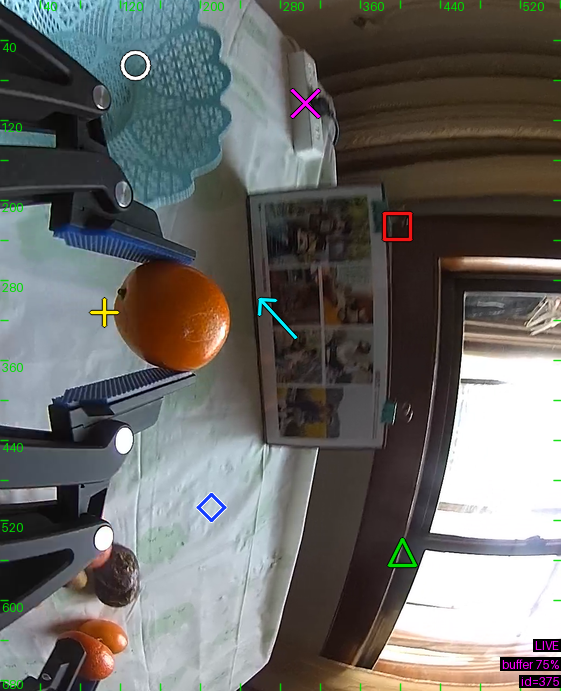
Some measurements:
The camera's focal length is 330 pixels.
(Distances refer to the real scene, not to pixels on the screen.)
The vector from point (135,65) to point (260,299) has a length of 10.3 inches.
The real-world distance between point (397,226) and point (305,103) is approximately 17.7 inches.
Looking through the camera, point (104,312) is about 7.8 inches away.
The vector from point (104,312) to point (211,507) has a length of 8.9 inches.
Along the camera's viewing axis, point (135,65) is 6.7 inches out.
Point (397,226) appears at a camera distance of 29.3 inches.
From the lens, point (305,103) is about 14.8 inches away.
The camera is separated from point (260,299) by 13.7 inches.
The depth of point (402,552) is 28.6 inches.
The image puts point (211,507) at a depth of 12.3 inches.
